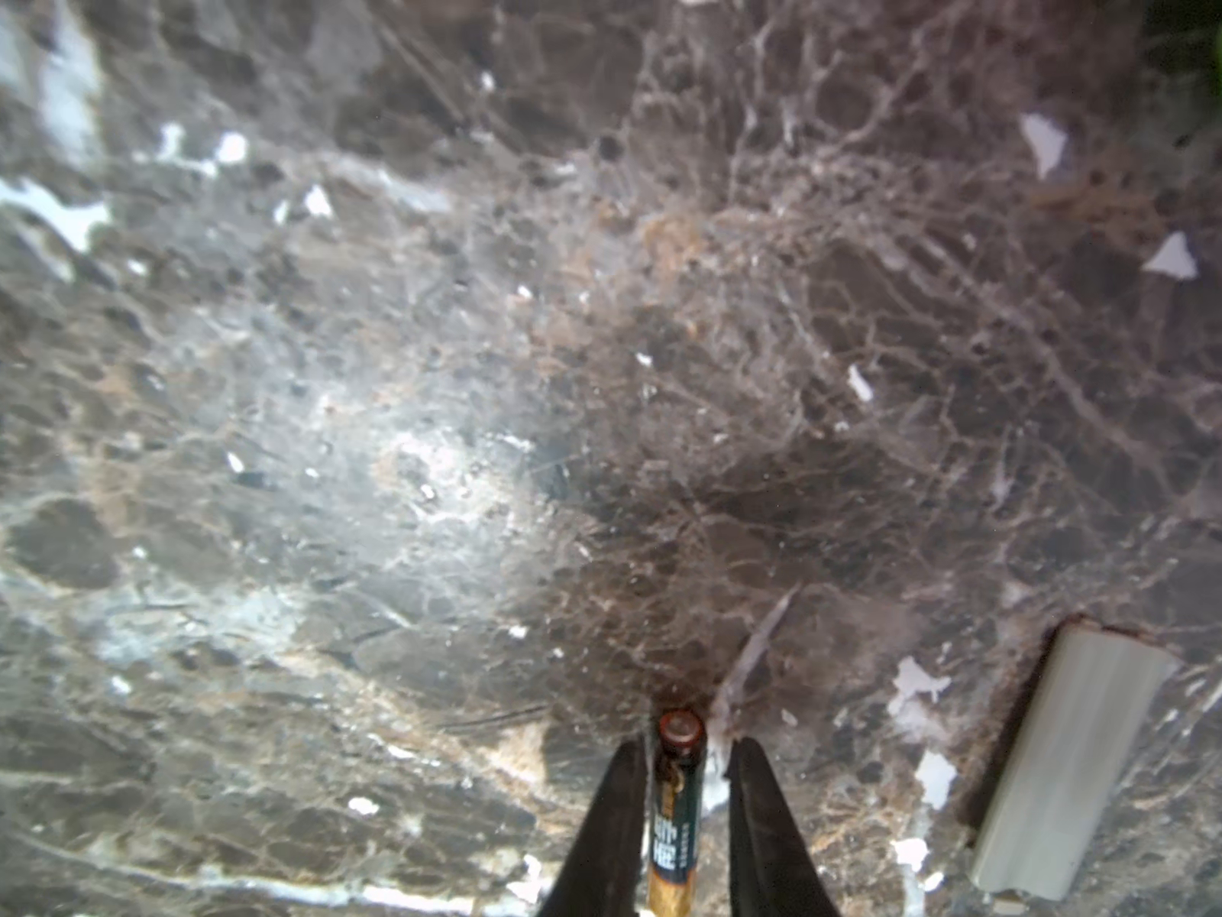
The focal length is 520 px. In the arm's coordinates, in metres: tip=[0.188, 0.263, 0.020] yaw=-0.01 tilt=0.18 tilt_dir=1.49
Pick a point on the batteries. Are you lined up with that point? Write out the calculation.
Batteries: at (677, 785)
Going straight down, the gripper lands at: (677, 761)
Offset right in the image ≈ 0.000 m
Offset up in the image ≈ -0.005 m
Image right, in the arm's axes = (cos(yaw), sin(yaw)) = (cos(-0.01), sin(-0.01)) = (1.000, -0.010)
Image up, in the arm's axes = (-sin(yaw), cos(yaw)) = (0.010, 1.000)
Move = offset right × image right + offset up × image up = 0.000 × (1.000, -0.010) + (-0.005) × (0.010, 1.000) = (0.000, -0.005) m
Goal = tip + move = (0.188, 0.263) + (0.000, -0.005) = (0.188, 0.258) m
Length of the move = √(0.000² + (-0.005)²) = 0.005 m
Lined up (within 0.02 m)? 0.005 < 0.02, so yes
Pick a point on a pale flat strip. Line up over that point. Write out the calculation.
Pale flat strip: at (1068, 755)
Going straight down, the gripper lands at: (677, 761)
Offset right in the image ≈ 0.077 m
Offset up in the image ≈ -0.003 m
Image right, in the arm's axes = (cos(yaw), sin(yaw)) = (cos(-0.01), sin(-0.01)) = (1.000, -0.010)
Image up, in the arm's axes = (-sin(yaw), cos(yaw)) = (0.010, 1.000)
Move = offset right × image right + offset up × image up = 0.077 × (1.000, -0.010) + (-0.003) × (0.010, 1.000) = (0.077, -0.004) m
Goal = tip + move = (0.188, 0.263) + (0.077, -0.004) = (0.265, 0.259) m
Length of the move = √(0.077² + (-0.004)²) = 0.077 m
Lined up before moving (within 0.02 m)? 0.077 ≥ 0.02, so no
